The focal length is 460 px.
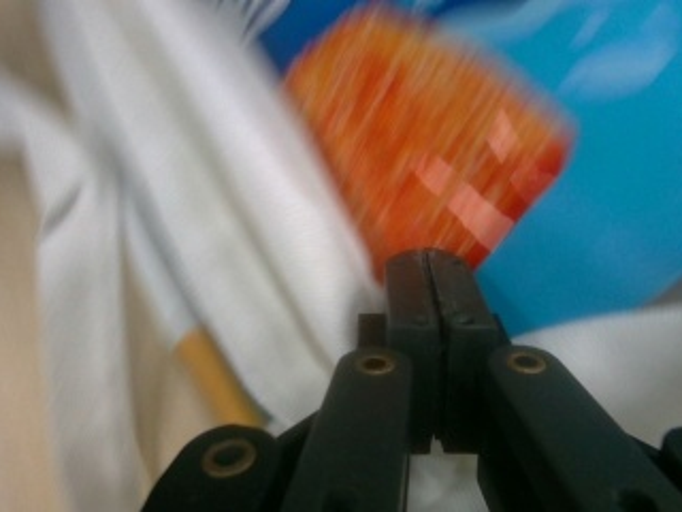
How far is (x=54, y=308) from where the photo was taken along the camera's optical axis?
196mm

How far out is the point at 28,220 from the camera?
20.9 cm

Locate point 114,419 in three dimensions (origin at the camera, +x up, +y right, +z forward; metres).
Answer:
(-0.061, -0.085, 0.181)

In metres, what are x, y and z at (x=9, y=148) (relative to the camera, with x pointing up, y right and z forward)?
(0.048, -0.148, 0.220)

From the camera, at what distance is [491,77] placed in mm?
114

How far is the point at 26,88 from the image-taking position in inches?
9.02

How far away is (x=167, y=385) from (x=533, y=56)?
0.538ft

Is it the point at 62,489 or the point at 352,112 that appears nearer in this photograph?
the point at 352,112

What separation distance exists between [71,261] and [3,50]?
0.126 metres

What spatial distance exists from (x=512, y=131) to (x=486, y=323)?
0.059 metres

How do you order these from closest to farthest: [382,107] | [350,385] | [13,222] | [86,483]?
1. [350,385]
2. [382,107]
3. [86,483]
4. [13,222]

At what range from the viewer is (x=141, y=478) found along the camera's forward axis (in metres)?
0.174

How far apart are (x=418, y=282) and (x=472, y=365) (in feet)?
0.063

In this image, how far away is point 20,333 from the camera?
194 millimetres

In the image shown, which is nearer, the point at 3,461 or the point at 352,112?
the point at 352,112

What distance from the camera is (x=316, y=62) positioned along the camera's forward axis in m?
0.126

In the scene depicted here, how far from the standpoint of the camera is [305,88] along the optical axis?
11.5cm
